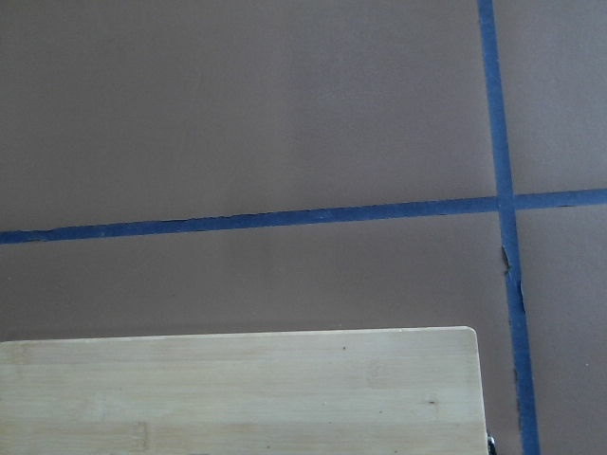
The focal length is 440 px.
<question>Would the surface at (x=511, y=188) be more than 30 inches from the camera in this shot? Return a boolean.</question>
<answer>false</answer>
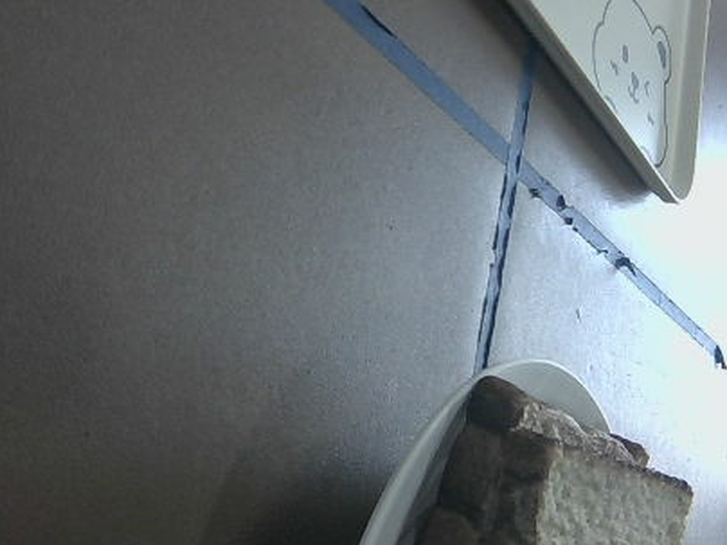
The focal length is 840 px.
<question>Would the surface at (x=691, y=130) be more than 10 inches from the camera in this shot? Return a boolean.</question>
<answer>true</answer>
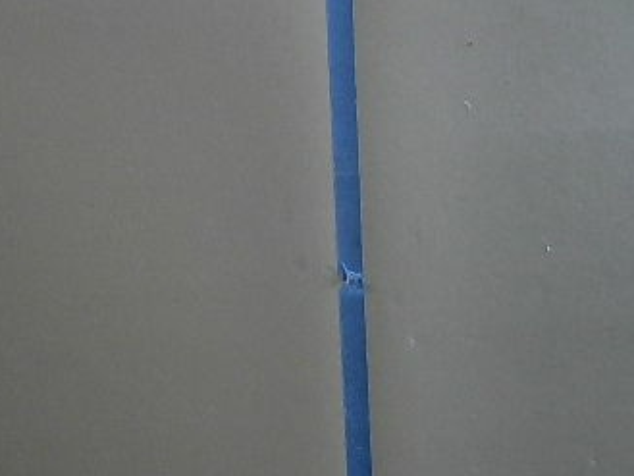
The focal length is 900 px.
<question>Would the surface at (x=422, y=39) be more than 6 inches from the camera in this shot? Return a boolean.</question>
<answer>true</answer>
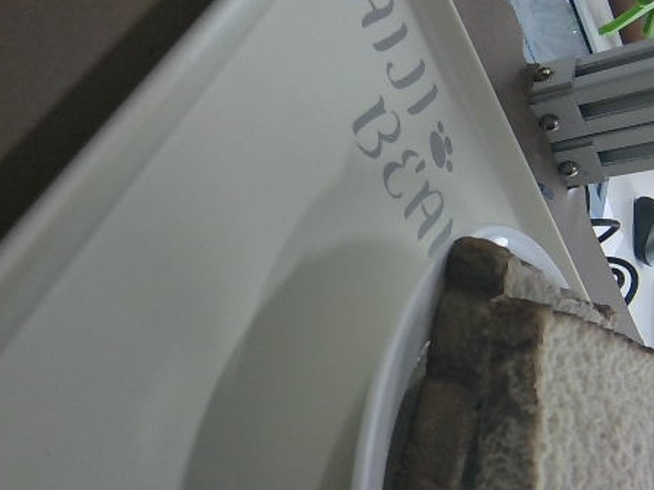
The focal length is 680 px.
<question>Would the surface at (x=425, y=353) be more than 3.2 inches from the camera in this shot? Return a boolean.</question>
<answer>true</answer>
